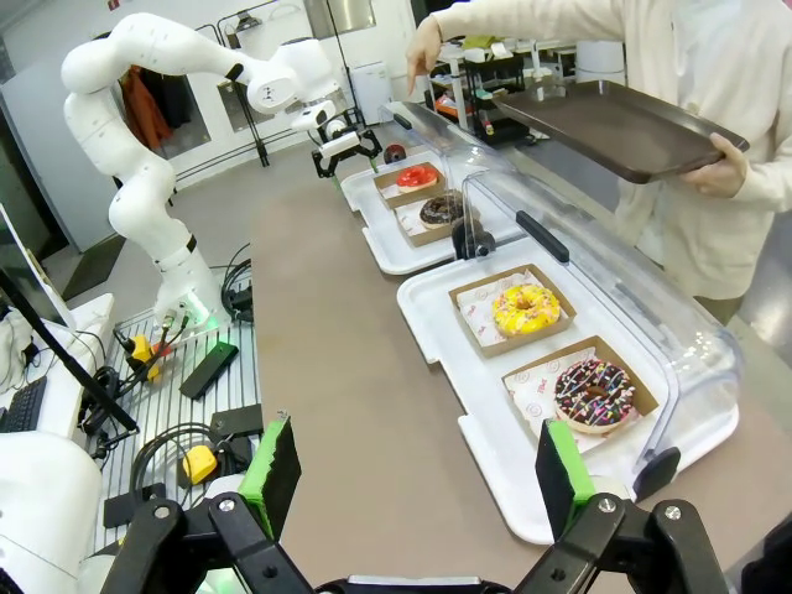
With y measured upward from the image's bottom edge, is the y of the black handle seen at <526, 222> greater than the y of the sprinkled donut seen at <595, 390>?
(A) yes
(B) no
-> A
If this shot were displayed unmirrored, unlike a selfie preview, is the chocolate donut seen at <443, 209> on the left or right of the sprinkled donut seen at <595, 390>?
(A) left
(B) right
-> A
